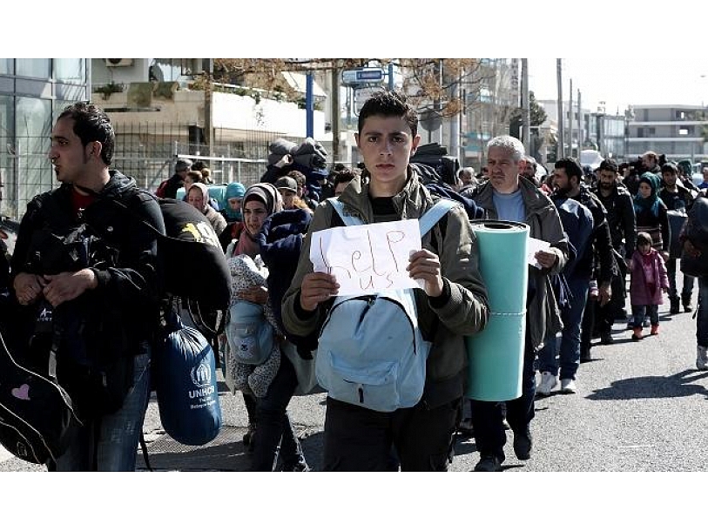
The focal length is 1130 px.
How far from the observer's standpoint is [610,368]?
1129 centimetres

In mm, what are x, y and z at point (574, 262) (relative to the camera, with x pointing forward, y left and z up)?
(9251, -1798, 25)

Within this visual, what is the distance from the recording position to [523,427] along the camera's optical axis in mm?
7075

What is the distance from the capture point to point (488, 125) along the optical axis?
7100cm

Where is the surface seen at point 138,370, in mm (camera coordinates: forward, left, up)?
(4207, 802, -390)

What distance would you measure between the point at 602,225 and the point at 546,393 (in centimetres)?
157

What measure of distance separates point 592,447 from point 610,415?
4.12ft

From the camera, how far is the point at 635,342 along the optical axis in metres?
13.2

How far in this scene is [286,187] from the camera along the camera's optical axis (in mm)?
8679

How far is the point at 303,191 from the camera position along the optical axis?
36.2ft

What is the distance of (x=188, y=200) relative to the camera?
412 inches

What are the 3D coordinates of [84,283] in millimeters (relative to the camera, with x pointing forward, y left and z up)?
(3947, 937, -62)

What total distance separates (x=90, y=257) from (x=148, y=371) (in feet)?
1.64

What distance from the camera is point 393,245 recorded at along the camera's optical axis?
3.78 m

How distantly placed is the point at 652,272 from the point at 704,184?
46.0ft

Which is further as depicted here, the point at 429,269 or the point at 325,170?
the point at 325,170

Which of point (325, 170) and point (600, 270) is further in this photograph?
point (325, 170)

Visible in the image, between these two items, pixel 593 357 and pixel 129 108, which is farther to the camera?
pixel 129 108

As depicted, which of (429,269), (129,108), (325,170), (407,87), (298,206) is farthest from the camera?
(129,108)

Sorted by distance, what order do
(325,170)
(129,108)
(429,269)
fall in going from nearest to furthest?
(429,269) < (325,170) < (129,108)

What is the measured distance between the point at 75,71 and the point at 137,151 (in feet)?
39.3

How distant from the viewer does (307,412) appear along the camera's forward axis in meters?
9.07

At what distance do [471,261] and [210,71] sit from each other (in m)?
24.5
